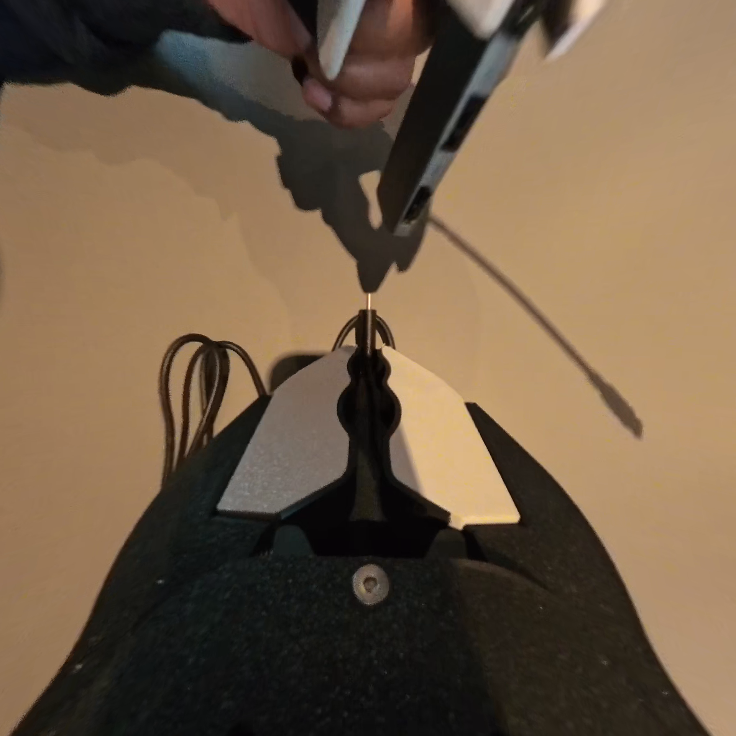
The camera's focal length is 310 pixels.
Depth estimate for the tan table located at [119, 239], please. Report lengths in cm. Approximately 16.9 cm.
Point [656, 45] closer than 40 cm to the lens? Yes.
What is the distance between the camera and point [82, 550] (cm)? Approximately 13.5 cm.
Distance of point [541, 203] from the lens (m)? Approximately 0.184 m.
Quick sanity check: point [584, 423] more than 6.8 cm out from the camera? Yes.
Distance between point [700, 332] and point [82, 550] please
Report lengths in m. Approximately 0.323 m.
